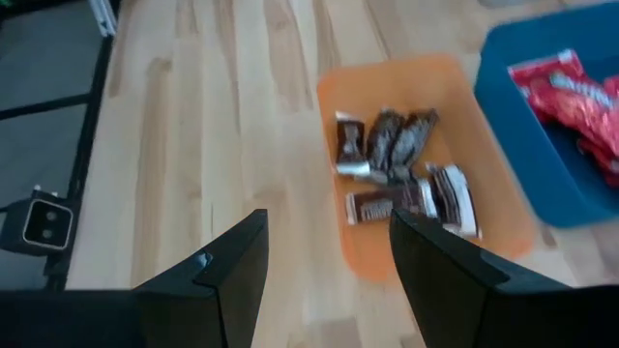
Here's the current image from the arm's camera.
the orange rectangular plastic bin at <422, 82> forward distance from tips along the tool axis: 22.3 cm
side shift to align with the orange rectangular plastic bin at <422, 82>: 10.0 cm right
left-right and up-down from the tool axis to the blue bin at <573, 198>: 17.4 cm right; 3.8 cm down
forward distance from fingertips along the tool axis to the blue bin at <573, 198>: 10.1 cm
